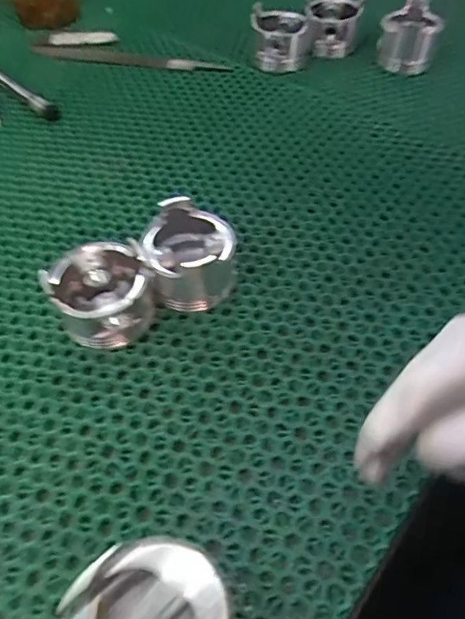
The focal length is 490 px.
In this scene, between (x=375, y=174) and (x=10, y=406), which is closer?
(x=10, y=406)

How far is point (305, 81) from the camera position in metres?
0.53

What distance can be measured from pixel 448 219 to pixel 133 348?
27.2 cm

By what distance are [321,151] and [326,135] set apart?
0.073ft

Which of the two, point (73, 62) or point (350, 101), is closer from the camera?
point (350, 101)

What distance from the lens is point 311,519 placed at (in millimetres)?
270

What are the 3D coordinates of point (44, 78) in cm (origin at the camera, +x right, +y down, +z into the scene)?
(-20.9, -25.7, 53.6)

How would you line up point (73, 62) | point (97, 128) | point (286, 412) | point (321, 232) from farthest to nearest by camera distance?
point (73, 62) > point (97, 128) > point (321, 232) > point (286, 412)

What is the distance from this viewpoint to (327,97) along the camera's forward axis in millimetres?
510

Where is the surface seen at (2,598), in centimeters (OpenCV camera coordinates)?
(-11.9, 15.0, 24.9)

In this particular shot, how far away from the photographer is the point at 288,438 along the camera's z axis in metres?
0.30

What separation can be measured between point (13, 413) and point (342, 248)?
0.27 m

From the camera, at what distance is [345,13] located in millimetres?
546

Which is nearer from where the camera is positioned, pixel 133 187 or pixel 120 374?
pixel 120 374

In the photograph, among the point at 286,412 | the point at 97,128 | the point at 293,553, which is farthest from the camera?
the point at 97,128

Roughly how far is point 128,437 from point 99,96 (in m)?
0.38

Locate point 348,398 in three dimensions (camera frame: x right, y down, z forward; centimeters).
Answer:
(7.4, 5.7, 31.2)

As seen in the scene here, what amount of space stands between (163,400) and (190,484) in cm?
5.7

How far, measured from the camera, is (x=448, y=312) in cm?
34.8

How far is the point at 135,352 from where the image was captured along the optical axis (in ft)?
1.09

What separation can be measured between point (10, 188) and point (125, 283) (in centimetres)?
16.7

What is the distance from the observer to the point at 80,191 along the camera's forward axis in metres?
0.43

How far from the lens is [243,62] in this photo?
539 mm
